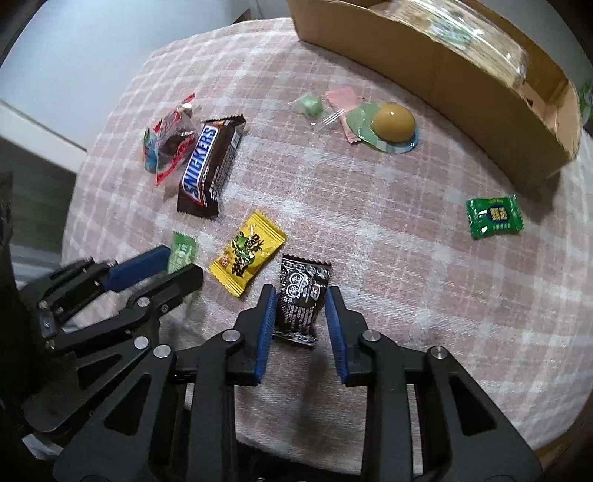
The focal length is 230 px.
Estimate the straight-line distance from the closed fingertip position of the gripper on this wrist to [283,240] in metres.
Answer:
0.034

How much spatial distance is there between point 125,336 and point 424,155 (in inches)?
7.78

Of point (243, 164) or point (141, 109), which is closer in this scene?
point (243, 164)

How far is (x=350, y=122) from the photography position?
0.142 m

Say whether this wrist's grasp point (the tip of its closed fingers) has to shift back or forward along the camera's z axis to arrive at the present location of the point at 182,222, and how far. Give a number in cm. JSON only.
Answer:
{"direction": "forward", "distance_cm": 2.5}

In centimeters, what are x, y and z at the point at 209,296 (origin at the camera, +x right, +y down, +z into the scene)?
(-5.8, 4.1, 13.9)

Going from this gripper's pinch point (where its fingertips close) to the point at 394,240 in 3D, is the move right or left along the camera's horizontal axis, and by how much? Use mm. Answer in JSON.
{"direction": "right", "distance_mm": 54}

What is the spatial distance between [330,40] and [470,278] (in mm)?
212

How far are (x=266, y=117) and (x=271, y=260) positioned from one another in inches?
4.23

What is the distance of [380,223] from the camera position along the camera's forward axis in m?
0.127

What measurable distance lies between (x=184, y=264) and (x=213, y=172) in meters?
0.066

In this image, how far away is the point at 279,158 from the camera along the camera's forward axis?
149 millimetres

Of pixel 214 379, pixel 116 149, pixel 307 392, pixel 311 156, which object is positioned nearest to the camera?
pixel 214 379

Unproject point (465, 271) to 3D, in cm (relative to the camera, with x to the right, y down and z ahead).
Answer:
(10.2, 2.2, 11.0)

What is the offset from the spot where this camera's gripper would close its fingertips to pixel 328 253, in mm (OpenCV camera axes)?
(16, -26, 0)

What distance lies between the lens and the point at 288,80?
162mm

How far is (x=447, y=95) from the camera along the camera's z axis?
10.7cm

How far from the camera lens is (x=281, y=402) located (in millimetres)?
117

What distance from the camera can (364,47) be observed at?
126 millimetres

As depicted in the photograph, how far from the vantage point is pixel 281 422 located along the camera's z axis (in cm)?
11.3

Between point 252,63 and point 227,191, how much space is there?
0.140 metres

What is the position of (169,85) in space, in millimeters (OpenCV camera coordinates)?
(-156, -182, 202)

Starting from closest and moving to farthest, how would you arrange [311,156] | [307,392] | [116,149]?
1. [307,392]
2. [311,156]
3. [116,149]

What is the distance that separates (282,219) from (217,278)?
0.176 ft

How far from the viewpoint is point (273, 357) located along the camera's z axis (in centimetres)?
12.4
